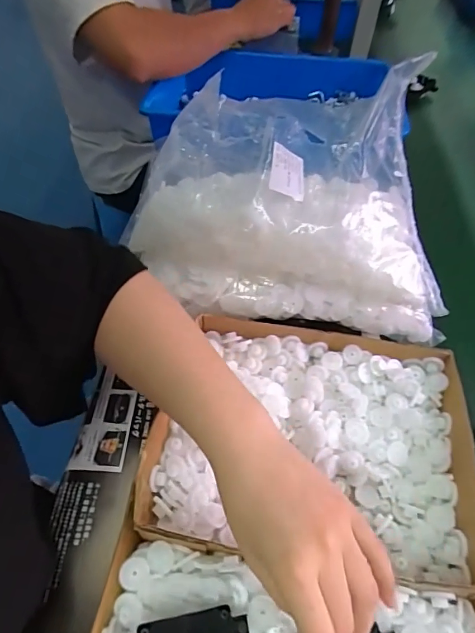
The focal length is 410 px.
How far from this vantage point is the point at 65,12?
1.966 feet

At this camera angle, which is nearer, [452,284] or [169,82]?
[169,82]

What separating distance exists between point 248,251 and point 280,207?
53mm

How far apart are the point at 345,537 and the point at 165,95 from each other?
2.485ft

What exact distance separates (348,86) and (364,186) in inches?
14.83

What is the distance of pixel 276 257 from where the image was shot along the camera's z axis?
40.9 centimetres

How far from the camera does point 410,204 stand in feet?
1.445

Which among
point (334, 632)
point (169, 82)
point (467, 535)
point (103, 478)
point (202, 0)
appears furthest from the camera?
point (202, 0)

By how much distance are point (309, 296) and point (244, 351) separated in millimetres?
87

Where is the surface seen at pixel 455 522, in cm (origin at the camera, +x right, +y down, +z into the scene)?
(17.6, 16.7, 33.5)

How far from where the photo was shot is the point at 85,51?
0.661 metres

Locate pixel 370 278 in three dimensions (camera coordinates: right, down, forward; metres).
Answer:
(0.132, -0.038, 0.413)

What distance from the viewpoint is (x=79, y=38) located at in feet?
2.097

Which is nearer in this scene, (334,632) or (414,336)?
(334,632)

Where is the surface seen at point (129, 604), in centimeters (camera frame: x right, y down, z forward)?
(-7.4, 19.8, 28.4)

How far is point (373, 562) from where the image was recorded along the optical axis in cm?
26.1

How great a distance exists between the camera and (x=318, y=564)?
0.767 ft

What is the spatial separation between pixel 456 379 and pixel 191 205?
30.8 cm

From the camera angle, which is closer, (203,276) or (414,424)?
(414,424)

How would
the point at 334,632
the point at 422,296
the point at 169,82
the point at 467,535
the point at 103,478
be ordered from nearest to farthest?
the point at 334,632 → the point at 467,535 → the point at 103,478 → the point at 422,296 → the point at 169,82

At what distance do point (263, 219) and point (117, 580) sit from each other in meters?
0.312

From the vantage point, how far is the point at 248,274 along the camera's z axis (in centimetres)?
42.8

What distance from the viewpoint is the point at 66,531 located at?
34.1 centimetres
